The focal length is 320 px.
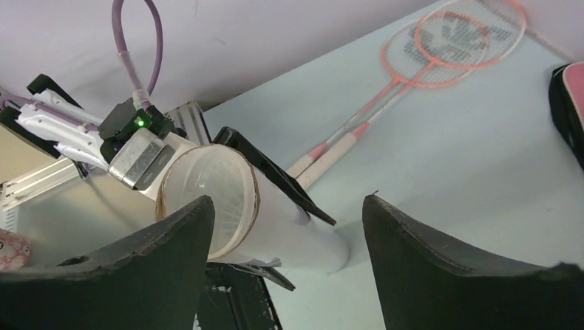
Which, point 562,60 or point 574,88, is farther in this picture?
point 562,60

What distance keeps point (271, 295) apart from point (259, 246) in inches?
14.40

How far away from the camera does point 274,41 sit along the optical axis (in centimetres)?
74.0

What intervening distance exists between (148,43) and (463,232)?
672mm

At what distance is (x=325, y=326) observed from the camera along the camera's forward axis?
484 millimetres

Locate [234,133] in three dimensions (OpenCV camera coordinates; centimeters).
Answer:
(-4.9, -2.7, 27.0)

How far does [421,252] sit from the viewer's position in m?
0.08

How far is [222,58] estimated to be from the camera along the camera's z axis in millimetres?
721

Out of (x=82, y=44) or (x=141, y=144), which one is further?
(x=82, y=44)

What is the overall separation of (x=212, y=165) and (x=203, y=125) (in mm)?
574

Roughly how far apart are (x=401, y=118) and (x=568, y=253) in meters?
0.34

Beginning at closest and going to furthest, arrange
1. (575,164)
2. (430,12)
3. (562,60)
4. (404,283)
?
1. (404,283)
2. (575,164)
3. (562,60)
4. (430,12)

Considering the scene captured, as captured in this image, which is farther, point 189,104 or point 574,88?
point 189,104

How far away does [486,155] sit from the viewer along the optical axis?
56.5 centimetres

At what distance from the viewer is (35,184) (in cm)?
74.3

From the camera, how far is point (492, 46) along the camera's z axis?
2.199 ft

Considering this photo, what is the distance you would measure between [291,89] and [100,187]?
0.49 m

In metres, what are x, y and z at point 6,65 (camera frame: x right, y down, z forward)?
(-0.510, -0.178, 0.555)

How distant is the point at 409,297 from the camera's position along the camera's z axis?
0.305ft

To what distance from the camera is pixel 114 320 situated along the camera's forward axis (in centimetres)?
6.6

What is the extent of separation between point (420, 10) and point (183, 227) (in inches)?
33.66

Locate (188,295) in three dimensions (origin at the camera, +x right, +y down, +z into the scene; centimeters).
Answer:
(-3.7, 4.7, 11.3)

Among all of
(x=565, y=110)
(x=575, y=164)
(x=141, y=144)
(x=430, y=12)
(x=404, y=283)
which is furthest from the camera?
(x=430, y=12)
